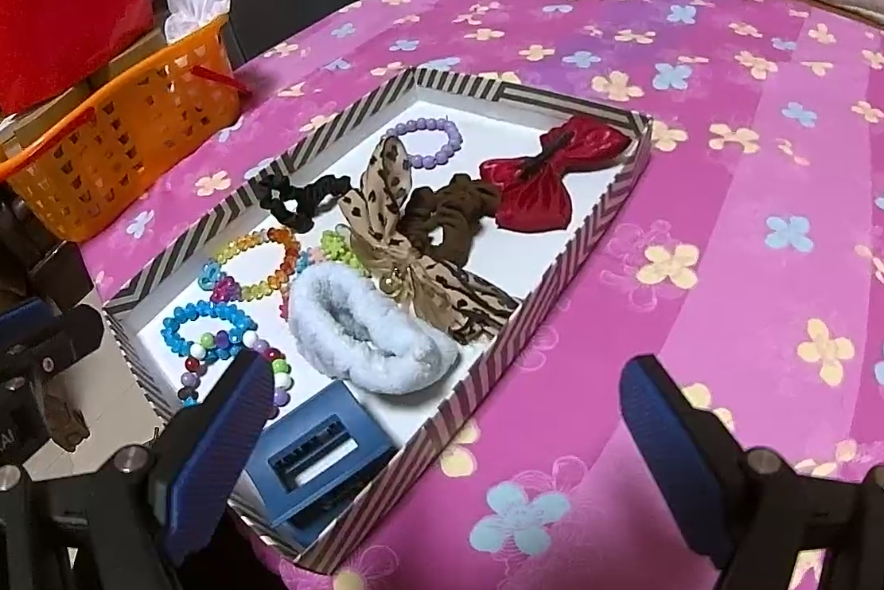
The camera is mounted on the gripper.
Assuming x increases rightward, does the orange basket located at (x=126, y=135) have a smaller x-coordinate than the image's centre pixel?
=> Yes.
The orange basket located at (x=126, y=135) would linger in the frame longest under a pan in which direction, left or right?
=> Left.
